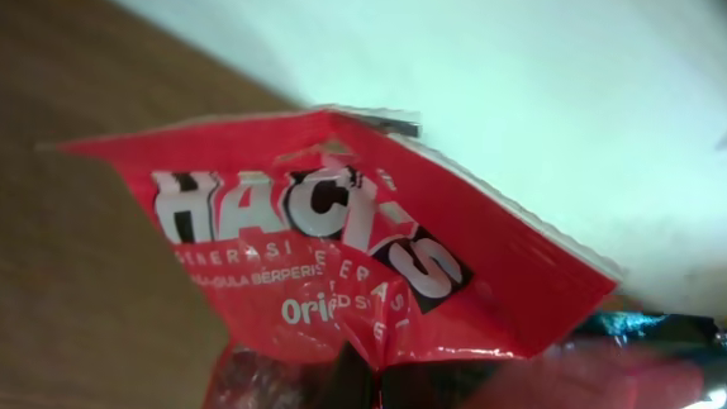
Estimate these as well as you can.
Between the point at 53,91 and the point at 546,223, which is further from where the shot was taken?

The point at 546,223

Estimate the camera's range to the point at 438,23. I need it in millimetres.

419 millimetres

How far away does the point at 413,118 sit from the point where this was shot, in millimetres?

552 millimetres

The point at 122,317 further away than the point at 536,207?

No

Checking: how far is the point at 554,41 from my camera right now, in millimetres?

406 millimetres

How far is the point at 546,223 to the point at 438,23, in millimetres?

438 millimetres

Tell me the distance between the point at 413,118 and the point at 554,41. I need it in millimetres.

199 millimetres

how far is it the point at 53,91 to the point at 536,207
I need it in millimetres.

659 millimetres

